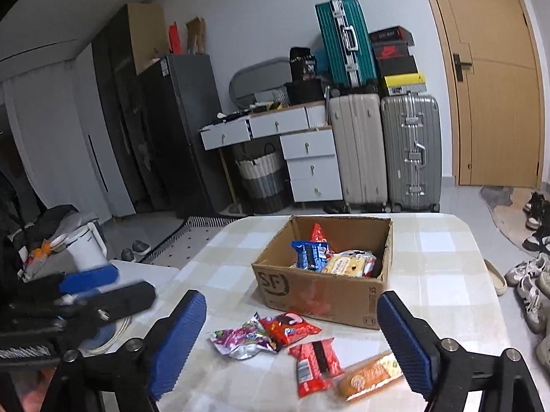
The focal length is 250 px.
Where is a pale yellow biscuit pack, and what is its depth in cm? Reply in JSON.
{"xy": [345, 265], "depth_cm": 35.6}
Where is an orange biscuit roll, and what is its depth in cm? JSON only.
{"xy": [369, 376], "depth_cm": 23.7}
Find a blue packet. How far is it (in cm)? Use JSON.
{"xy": [311, 255], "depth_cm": 38.8}
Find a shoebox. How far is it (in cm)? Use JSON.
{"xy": [392, 50], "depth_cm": 116.0}
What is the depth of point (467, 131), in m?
1.496
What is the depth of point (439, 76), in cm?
136.3
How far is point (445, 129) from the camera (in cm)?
155.8
